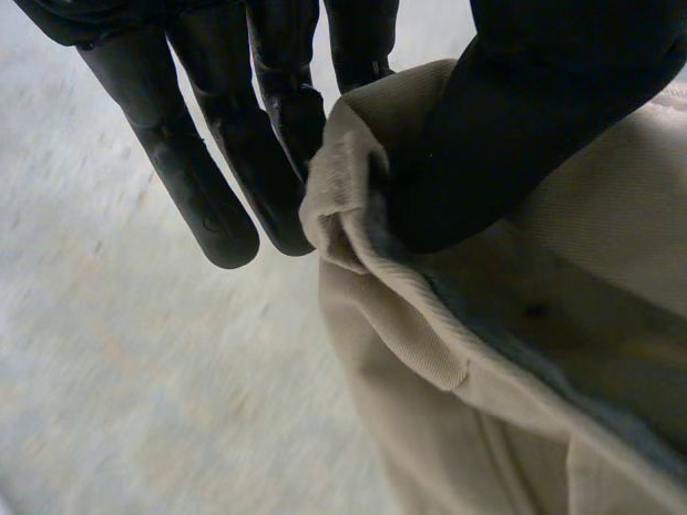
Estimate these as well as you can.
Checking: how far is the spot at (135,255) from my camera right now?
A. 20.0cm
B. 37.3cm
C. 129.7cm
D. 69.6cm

D.

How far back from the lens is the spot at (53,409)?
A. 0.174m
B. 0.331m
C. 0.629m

C.

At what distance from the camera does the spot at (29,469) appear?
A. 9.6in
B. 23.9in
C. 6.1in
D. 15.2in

B.

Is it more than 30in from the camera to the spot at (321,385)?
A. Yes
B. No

B.

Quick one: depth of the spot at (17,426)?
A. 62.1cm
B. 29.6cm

A.

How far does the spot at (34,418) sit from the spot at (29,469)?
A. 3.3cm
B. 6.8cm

B.

